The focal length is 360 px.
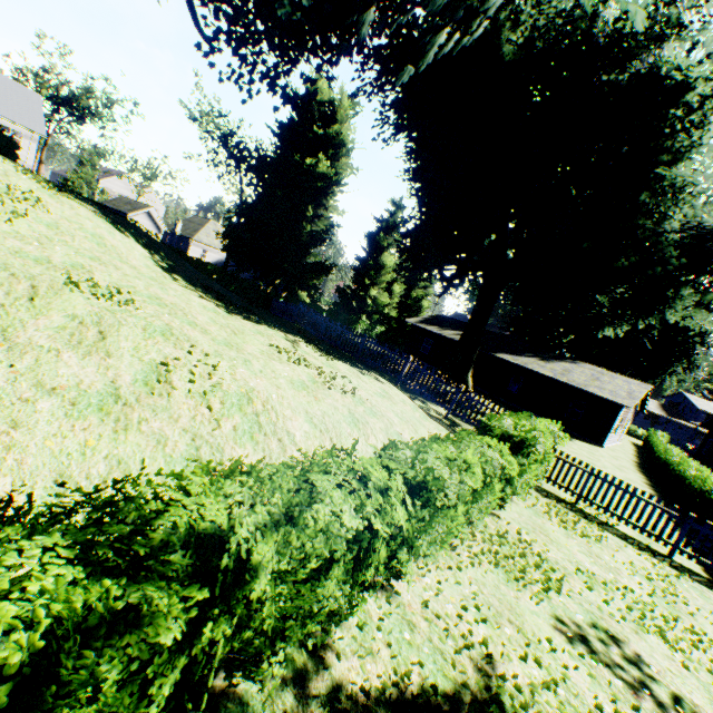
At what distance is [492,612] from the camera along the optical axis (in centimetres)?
531

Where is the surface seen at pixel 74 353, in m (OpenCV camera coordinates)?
(-4.18, -0.04, 5.28)

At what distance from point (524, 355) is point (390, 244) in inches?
750

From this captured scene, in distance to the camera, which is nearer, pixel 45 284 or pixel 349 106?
pixel 45 284

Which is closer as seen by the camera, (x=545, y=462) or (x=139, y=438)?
(x=139, y=438)

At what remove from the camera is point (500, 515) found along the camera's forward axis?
8.68 metres

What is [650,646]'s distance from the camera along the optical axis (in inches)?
233

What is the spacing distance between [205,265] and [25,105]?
91.6 feet

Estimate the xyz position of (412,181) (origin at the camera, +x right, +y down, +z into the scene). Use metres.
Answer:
(4.71, -14.70, 29.88)

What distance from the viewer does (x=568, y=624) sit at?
5688mm

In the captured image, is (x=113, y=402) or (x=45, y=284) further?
(x=45, y=284)

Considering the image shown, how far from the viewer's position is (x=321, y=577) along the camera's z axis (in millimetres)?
3338

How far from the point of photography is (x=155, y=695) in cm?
232

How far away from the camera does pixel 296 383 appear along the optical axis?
8.16 m

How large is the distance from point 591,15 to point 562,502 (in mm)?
21338

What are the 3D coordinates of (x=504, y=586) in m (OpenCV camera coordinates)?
(2.49, 3.88, 6.01)

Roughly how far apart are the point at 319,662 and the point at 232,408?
378 centimetres

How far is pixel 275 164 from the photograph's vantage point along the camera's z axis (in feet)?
126

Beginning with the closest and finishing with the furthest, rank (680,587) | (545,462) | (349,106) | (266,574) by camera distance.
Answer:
(266,574)
(680,587)
(545,462)
(349,106)

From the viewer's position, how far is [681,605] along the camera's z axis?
7.69 metres

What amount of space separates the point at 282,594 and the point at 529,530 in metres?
7.58

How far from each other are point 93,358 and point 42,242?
4697mm

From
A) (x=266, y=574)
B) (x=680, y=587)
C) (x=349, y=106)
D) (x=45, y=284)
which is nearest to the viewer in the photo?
(x=266, y=574)
